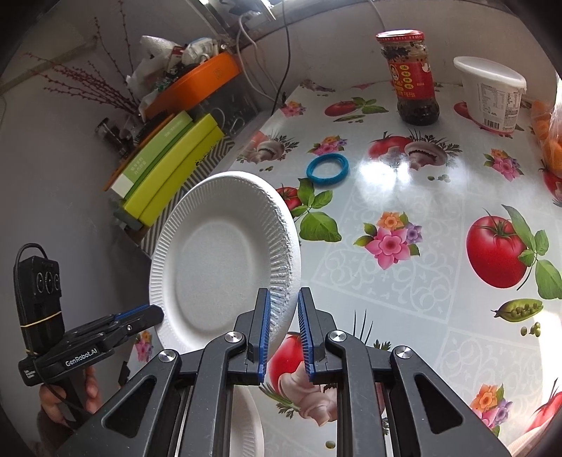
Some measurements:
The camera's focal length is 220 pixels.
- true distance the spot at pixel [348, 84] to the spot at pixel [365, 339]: 495mm
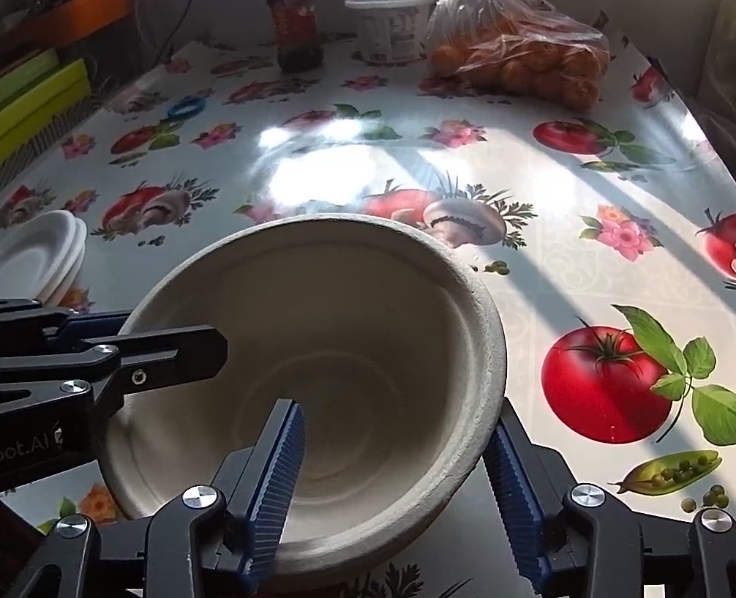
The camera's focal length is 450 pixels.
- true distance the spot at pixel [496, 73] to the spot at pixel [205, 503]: 476mm
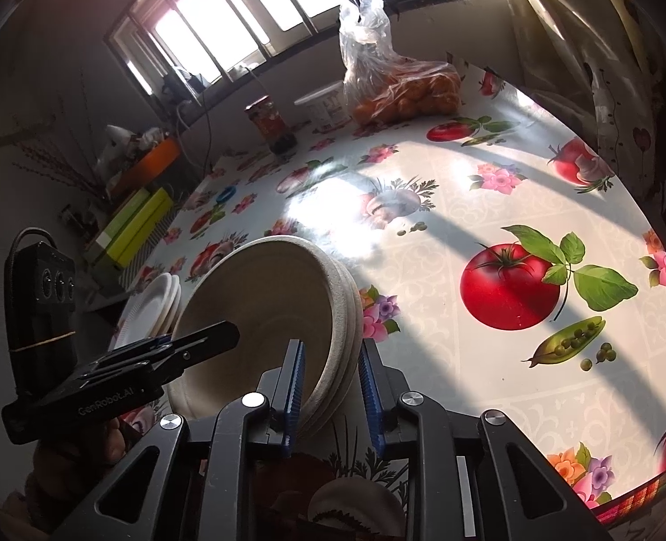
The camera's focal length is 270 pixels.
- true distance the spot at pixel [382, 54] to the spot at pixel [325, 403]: 480mm
